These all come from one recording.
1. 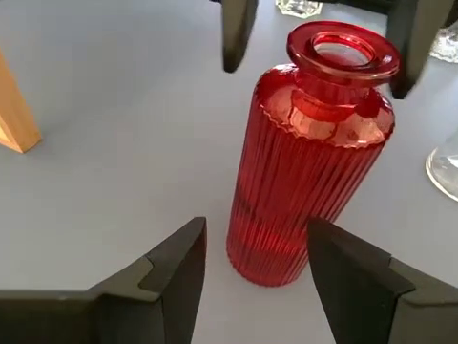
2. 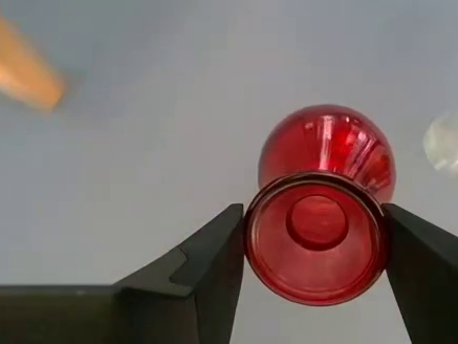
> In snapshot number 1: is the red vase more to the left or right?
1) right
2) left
1
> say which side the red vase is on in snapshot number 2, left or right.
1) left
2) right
2
